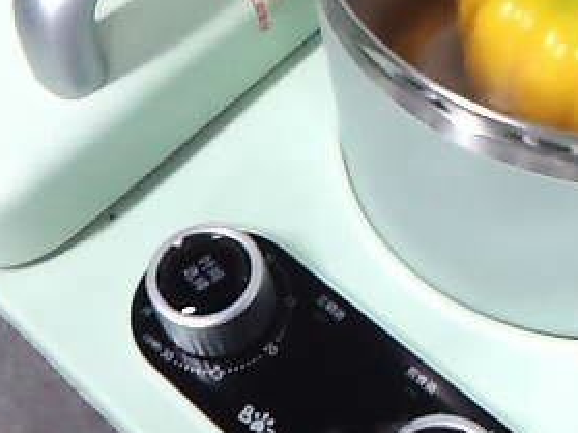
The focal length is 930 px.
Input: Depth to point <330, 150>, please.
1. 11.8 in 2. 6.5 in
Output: 1.
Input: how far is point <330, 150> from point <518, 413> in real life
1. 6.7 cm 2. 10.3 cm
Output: 2.
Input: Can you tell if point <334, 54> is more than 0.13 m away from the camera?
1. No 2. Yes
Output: 2.
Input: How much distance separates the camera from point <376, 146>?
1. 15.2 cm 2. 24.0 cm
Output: 2.
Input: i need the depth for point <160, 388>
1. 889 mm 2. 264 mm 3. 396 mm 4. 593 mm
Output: 2.
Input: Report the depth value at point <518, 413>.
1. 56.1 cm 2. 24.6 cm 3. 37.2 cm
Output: 2.
